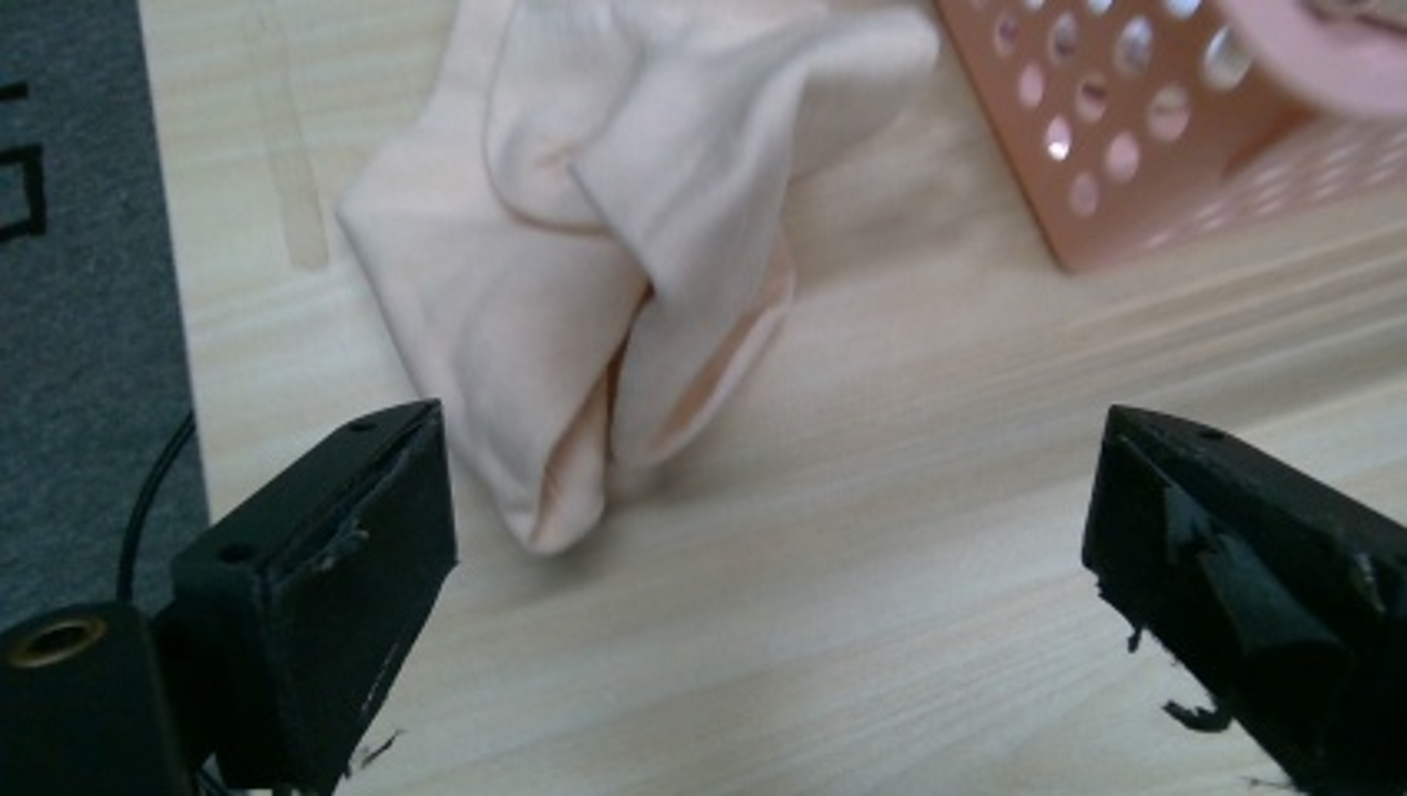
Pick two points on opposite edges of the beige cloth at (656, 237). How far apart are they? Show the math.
Actual size: about 11.0 cm
Opposite edges: (434, 96), (781, 317)
Apparent size = sqrt((781 - 434)^2 + (317 - 96)^2) = 411 px
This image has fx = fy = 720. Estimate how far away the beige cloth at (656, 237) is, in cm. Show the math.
Distance from the camera = focal length * actual size / apparent size = 720 * 11.0 / 411 = 19.3 cm
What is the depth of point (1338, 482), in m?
0.176
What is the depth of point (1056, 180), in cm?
17.3
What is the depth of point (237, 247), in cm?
17.9
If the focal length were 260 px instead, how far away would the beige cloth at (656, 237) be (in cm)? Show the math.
Distance from the camera = focal length * actual size / apparent size = 260 * 11.0 / 411 = 7.0 cm
